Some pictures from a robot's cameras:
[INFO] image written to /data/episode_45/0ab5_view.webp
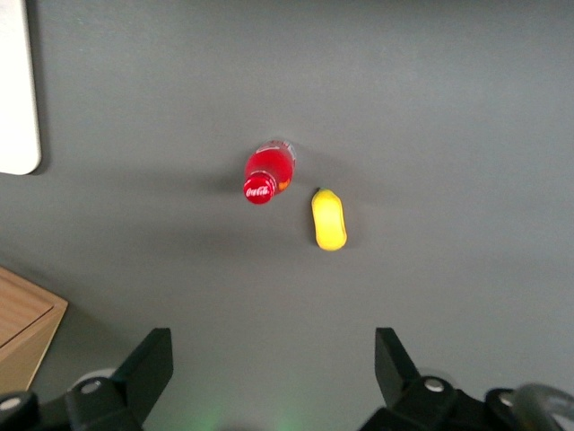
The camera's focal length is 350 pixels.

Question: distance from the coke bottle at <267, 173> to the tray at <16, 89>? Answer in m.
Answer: 0.391 m.

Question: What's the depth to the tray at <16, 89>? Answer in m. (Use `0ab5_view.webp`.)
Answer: 0.452 m.

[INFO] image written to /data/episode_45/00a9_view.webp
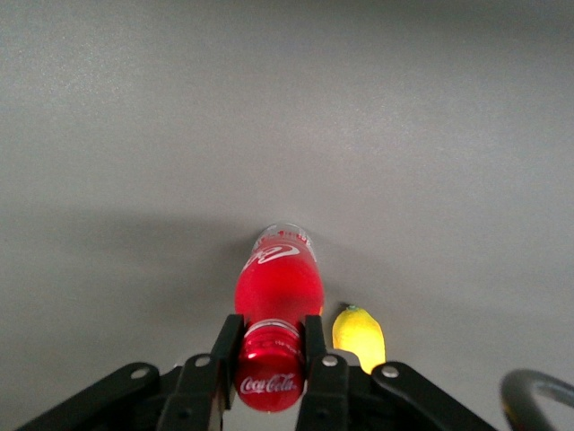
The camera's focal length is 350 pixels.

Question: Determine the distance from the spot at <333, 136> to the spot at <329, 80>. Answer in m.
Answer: 0.044 m.

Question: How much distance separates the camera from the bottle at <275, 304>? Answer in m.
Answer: 0.147 m.

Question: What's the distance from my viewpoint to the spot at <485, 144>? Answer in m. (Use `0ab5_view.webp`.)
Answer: 0.455 m.

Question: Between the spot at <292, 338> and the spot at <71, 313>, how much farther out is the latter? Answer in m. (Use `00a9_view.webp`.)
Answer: 0.178 m.

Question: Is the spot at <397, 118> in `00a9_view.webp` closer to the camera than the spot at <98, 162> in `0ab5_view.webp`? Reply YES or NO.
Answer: YES.

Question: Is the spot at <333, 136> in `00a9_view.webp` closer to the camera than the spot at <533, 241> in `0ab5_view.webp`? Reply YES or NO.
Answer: YES.

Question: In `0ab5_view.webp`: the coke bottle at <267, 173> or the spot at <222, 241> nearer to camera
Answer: The coke bottle at <267, 173>.

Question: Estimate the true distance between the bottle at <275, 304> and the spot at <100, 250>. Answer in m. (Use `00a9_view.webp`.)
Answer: 0.213 m.

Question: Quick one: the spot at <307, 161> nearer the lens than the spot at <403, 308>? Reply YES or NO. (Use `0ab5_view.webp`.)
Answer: YES.

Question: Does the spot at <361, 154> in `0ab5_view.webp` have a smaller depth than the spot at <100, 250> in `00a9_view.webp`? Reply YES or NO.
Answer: NO.

